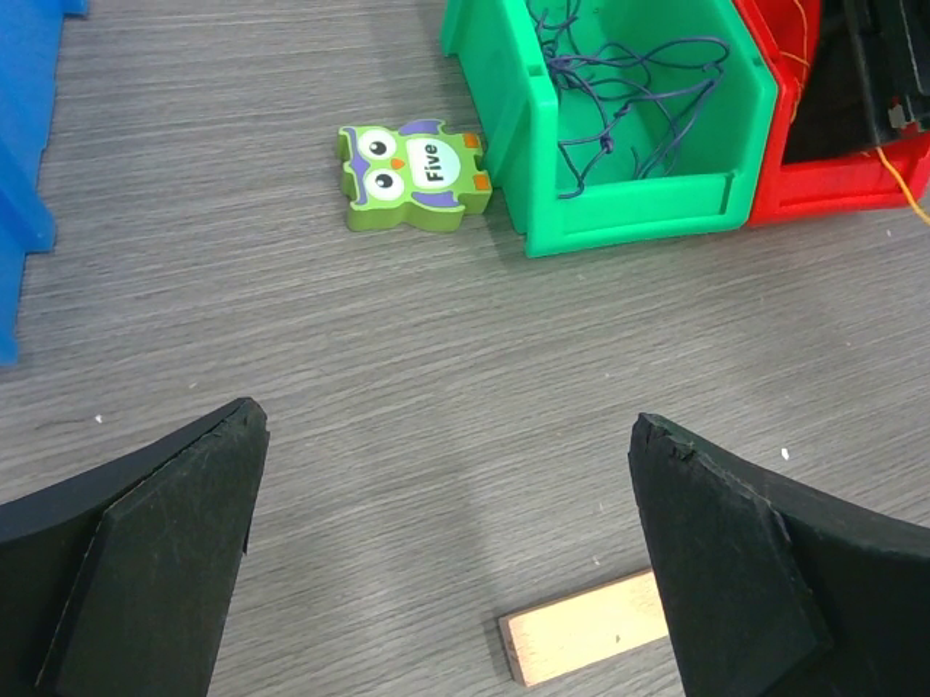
the green owl block at [419, 185] breadth ... 2.7in
camera-nearest of the green bin at [692, 202] and the wooden block at [584, 628] ... the wooden block
